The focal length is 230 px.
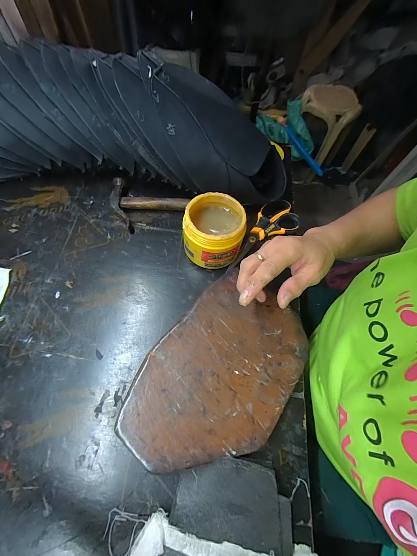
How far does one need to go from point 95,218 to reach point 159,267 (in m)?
0.16

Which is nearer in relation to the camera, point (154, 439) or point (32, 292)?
point (154, 439)

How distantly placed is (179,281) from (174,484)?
0.845ft

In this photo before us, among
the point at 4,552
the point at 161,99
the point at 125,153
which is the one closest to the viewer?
the point at 4,552

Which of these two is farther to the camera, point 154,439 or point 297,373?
point 297,373

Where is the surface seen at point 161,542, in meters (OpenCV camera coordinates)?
(-0.045, 0.256, 0.221)

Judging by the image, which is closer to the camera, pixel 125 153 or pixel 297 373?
pixel 297 373

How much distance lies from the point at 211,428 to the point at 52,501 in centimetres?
18.5

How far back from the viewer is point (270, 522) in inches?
9.13

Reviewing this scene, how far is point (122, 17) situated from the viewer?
1.82 metres

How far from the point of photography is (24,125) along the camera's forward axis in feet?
1.19

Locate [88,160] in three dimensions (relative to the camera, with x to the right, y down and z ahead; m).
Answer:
(-0.215, -0.210, 0.410)

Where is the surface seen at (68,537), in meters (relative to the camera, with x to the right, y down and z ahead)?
(-0.145, 0.268, 0.237)

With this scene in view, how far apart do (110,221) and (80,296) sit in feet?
0.50

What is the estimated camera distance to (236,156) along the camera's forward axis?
36.0cm

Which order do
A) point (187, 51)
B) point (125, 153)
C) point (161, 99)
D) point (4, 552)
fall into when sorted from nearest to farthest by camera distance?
point (4, 552), point (161, 99), point (125, 153), point (187, 51)

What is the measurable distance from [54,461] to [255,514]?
0.23 m

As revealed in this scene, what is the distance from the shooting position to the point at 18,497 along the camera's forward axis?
247 mm

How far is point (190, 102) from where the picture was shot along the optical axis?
13.41 inches

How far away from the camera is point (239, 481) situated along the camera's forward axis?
0.24 m

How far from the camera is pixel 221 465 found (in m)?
0.25

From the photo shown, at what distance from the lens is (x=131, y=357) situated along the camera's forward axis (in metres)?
0.32

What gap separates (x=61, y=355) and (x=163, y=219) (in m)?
0.27
